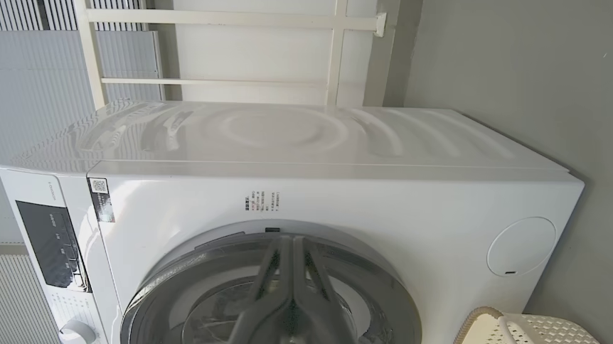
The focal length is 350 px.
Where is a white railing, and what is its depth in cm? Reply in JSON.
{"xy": [337, 22], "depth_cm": 101.3}
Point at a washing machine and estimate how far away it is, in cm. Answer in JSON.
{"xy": [157, 195], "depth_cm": 43.2}
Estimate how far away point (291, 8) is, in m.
1.062
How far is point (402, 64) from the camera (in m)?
1.000
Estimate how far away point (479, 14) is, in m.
0.720
